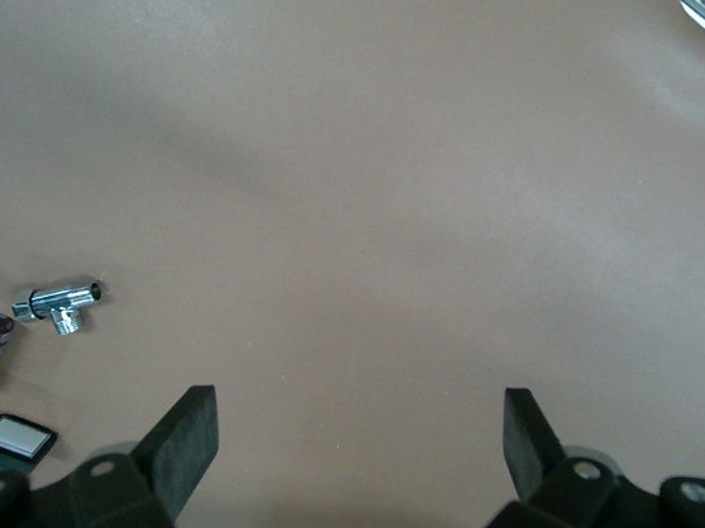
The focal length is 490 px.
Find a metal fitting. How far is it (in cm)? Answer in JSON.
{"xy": [62, 303], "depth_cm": 37.9}
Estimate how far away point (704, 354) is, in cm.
46.4
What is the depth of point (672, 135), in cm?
41.7
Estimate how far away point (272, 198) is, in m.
0.396
